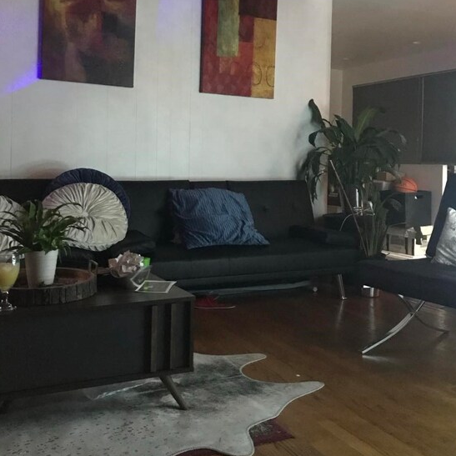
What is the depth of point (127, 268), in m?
2.408
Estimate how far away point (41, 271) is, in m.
2.225
